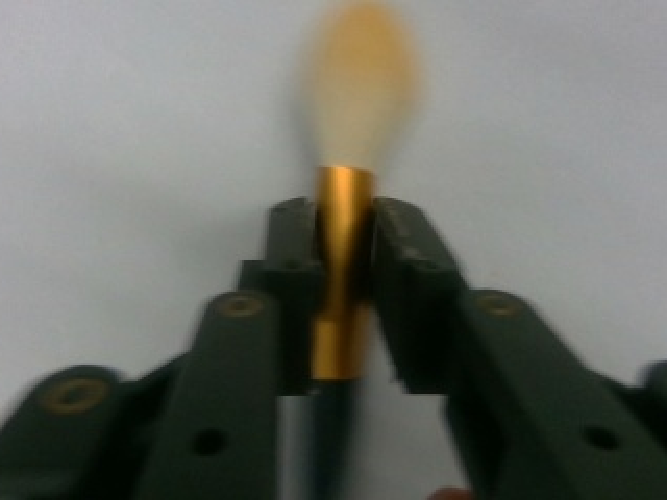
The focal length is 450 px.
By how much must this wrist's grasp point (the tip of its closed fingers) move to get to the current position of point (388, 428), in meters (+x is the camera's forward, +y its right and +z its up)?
(0.002, 0.011, -0.039)

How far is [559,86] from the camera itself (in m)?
0.111

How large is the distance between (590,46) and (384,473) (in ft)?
0.381

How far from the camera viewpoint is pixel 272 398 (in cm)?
5.3

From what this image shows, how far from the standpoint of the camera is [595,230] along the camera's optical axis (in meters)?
0.113

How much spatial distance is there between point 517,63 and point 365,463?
10.5cm

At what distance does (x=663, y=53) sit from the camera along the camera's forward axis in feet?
0.364

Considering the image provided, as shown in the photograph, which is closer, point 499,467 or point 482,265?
point 499,467

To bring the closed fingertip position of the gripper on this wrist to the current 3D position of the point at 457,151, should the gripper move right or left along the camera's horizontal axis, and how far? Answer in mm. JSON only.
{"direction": "right", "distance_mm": 27}

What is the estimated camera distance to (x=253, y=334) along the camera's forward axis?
0.064m

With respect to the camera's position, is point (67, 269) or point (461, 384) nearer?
point (461, 384)

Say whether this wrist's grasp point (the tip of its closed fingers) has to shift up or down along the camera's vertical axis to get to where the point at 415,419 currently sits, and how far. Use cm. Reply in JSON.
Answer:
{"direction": "down", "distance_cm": 3.6}

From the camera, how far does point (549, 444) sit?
49 millimetres

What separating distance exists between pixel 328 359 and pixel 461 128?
6.3 cm

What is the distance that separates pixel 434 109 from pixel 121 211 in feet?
0.262

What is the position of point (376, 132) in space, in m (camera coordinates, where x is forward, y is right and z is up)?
(0.110, 0.010, 0.028)

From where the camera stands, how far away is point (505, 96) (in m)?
0.110

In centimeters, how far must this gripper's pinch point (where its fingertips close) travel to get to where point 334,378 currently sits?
2.5

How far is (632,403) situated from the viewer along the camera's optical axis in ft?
0.208

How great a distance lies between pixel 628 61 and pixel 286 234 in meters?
0.093

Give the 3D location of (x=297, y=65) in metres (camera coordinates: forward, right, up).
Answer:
(0.108, -0.009, 0.044)

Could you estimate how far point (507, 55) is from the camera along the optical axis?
0.110 metres

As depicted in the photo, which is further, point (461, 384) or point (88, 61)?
point (88, 61)

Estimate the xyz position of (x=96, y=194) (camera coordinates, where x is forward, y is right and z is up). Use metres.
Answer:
(0.108, -0.058, 0.014)

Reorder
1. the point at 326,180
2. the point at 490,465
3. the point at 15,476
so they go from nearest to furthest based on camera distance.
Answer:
the point at 15,476
the point at 490,465
the point at 326,180

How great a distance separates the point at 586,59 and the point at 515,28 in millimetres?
19

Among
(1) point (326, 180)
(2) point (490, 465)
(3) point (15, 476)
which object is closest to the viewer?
(3) point (15, 476)
